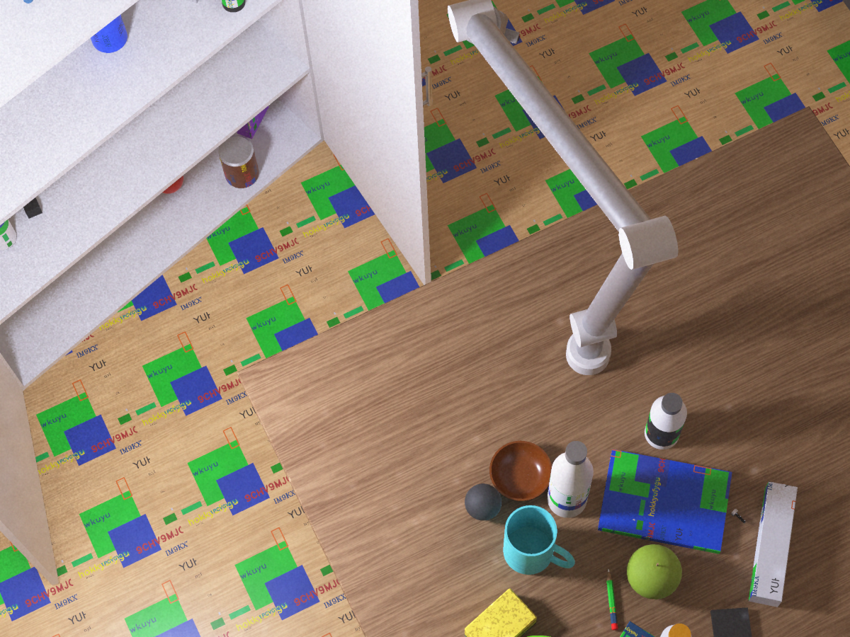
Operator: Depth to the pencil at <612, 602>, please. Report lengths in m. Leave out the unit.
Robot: 2.47
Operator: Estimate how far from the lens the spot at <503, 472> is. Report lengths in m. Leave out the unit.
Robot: 2.55
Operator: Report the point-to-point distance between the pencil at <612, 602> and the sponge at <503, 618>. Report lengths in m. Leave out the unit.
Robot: 0.17
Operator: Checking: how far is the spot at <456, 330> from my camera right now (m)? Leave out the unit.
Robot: 2.65
